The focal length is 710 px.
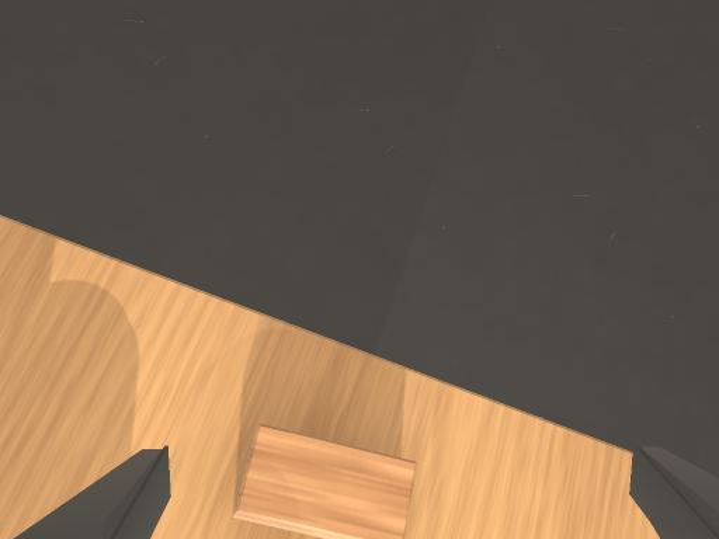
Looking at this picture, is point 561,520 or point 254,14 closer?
point 561,520

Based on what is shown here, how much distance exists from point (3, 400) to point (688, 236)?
1145mm

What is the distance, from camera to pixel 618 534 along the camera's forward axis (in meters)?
0.364

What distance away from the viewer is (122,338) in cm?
35.5

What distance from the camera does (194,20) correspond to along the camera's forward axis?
1.190 m

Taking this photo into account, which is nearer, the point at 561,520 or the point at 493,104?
the point at 561,520

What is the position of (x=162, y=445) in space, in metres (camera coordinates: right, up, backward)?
(-0.094, -0.084, -0.339)

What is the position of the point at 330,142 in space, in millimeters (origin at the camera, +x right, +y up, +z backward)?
(-46, 204, -1148)

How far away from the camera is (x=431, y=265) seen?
109.7cm

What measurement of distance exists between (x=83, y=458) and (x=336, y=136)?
34.74 inches

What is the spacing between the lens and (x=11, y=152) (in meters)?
1.038

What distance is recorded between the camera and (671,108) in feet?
4.323

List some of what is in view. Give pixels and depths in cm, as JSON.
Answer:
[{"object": "block", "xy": [325, 487], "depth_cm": 31.3}]

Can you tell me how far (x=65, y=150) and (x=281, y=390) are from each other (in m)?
0.834

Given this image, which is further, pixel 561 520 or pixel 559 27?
pixel 559 27

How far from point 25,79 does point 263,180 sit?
0.391 meters

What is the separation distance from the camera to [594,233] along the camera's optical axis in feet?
3.863

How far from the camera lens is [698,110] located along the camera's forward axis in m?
1.329
